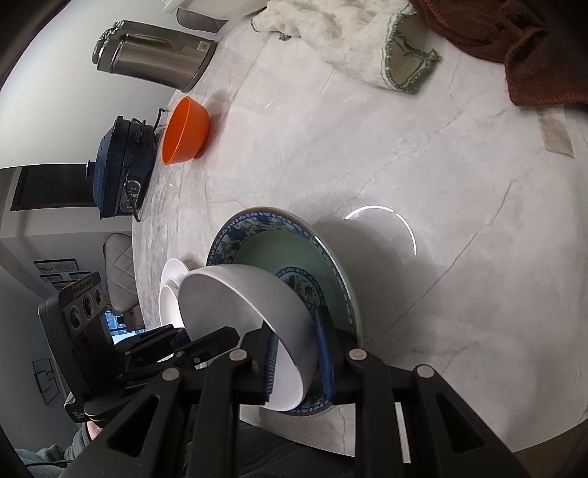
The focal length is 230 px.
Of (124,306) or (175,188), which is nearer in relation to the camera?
(175,188)

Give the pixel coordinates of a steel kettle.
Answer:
(154, 55)

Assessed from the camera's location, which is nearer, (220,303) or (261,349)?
(261,349)

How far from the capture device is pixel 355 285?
0.494 feet

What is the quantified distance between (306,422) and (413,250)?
198 mm

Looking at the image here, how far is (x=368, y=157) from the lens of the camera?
5.42 inches

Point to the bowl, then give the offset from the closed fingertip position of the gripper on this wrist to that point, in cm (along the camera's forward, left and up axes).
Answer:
(171, 290), offset (16.6, 18.4, -1.4)

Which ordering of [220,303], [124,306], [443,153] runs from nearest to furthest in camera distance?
[443,153] → [220,303] → [124,306]

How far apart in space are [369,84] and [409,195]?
3.72 inches

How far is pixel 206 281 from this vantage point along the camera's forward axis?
15.1 cm

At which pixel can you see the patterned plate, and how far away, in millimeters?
(294, 242), 160 millimeters

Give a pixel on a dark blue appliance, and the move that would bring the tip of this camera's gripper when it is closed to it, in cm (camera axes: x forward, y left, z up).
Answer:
(121, 169), offset (32.5, 48.2, 27.5)

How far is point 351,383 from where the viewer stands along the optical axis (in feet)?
0.21

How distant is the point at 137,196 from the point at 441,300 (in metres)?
0.76

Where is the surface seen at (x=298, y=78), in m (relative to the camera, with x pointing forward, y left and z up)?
(0.171, -0.003, 0.173)

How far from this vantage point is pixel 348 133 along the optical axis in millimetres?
145

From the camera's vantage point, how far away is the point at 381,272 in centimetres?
13.8

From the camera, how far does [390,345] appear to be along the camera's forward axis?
5.28 inches

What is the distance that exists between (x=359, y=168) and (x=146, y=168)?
2.048 feet

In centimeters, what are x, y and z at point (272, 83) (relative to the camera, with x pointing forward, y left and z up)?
(19.4, 2.5, 18.9)

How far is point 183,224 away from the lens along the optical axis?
342 millimetres
